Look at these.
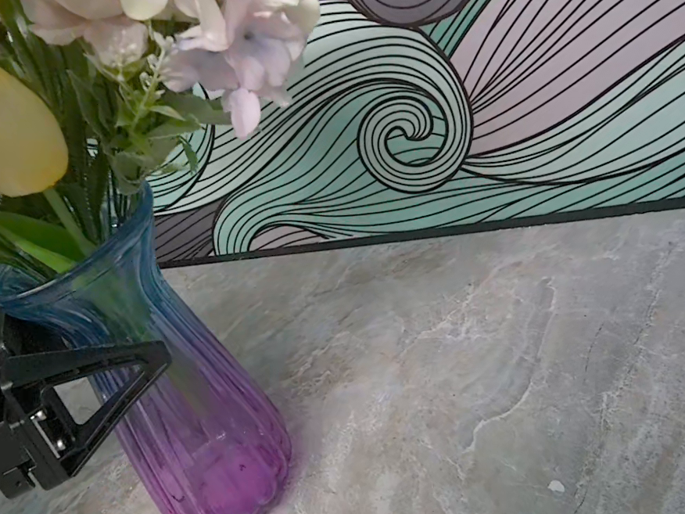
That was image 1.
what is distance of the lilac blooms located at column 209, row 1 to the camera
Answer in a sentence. The lilac blooms located at column 209, row 1 are at a depth of 199 millimeters.
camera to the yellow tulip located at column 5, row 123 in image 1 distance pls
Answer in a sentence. The yellow tulip located at column 5, row 123 in image 1 is at a depth of 178 millimeters.
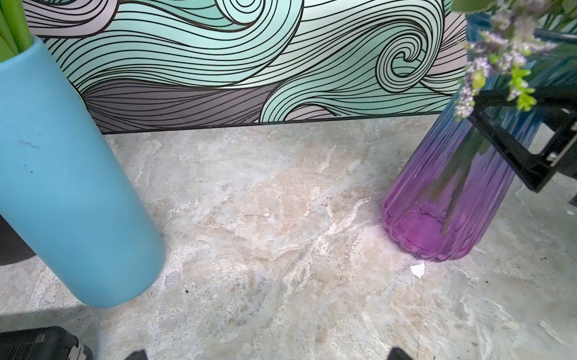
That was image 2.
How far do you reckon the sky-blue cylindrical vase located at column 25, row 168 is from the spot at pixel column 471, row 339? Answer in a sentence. A straight line from the sky-blue cylindrical vase located at column 25, row 168 to the spot at pixel column 471, row 339 would be 391 millimeters long.
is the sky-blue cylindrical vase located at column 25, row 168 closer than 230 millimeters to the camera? Yes.
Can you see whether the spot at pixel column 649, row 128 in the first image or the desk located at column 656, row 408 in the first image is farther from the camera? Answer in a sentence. Between the spot at pixel column 649, row 128 in the first image and the desk located at column 656, row 408 in the first image, the more distant from the lens is the spot at pixel column 649, row 128 in the first image.
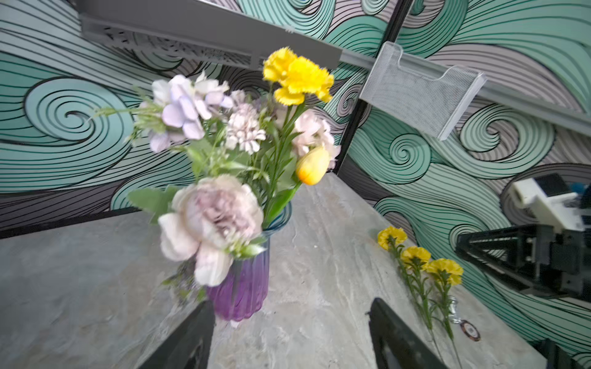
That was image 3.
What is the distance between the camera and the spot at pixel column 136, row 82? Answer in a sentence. The distance from the camera to the spot at pixel column 136, row 82 is 389 millimeters.
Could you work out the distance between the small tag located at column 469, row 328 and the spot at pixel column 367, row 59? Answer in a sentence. The small tag located at column 469, row 328 and the spot at pixel column 367, row 59 sit about 705 millimeters from each other.
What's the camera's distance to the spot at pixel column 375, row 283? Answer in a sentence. Measured from the camera, the spot at pixel column 375, row 283 is 495 millimeters away.
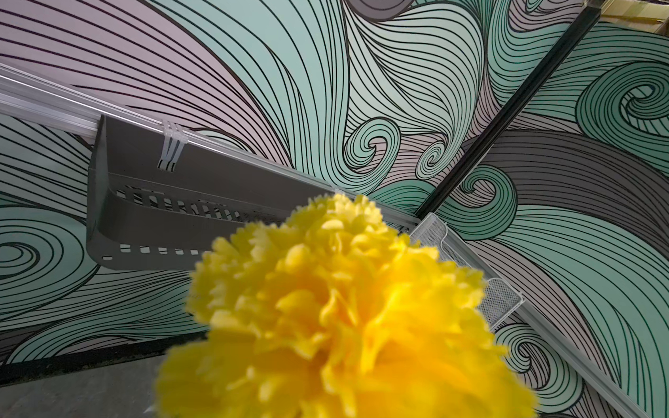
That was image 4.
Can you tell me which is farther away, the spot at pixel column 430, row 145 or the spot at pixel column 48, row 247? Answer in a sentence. Out of the spot at pixel column 430, row 145 and the spot at pixel column 48, row 247, the one further from the camera is the spot at pixel column 430, row 145.
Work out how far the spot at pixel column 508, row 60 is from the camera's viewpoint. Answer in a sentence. The picture puts the spot at pixel column 508, row 60 at a depth of 576 millimeters.
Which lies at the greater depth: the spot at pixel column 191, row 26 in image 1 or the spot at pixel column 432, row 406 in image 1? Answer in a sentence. Comparing the spot at pixel column 432, row 406 in image 1 and the spot at pixel column 191, row 26 in image 1, the more distant object is the spot at pixel column 432, row 406 in image 1.
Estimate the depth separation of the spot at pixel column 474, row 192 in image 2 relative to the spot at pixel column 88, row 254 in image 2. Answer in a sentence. Along the optical axis, the spot at pixel column 474, row 192 in image 2 is offset behind the spot at pixel column 88, row 254 in image 2 by 41 millimeters.
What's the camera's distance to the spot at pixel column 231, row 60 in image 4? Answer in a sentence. Looking through the camera, the spot at pixel column 231, row 60 in image 4 is about 306 millimeters away.
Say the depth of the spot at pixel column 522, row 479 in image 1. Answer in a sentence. The camera sees the spot at pixel column 522, row 479 in image 1 at a depth of 341 millimeters.
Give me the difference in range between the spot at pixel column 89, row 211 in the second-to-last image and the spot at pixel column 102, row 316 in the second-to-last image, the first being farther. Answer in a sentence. The range offset of the spot at pixel column 89, row 211 in the second-to-last image beyond the spot at pixel column 102, row 316 in the second-to-last image is 138 millimeters.
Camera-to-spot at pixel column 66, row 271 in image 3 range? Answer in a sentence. The spot at pixel column 66, row 271 in image 3 has a depth from the camera of 354 millimeters.
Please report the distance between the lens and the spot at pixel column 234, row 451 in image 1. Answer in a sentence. Along the camera's viewing axis, the spot at pixel column 234, row 451 in image 1 is 331 millimeters out.
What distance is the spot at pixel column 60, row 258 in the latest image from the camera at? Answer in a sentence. From the lens, the spot at pixel column 60, row 258 in the latest image is about 330 millimeters away.
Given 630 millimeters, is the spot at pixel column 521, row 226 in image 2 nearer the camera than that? Yes.
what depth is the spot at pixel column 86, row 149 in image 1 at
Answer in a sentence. The spot at pixel column 86, row 149 in image 1 lies at roughly 223 millimeters from the camera.
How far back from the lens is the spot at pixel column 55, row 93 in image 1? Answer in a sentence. The camera sees the spot at pixel column 55, row 93 in image 1 at a depth of 207 millimeters.
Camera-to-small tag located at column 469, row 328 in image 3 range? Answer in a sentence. The small tag located at column 469, row 328 in image 3 lies at roughly 462 millimeters from the camera.
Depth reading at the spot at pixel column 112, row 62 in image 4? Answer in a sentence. Seen from the camera, the spot at pixel column 112, row 62 in image 4 lies at a depth of 251 millimeters.
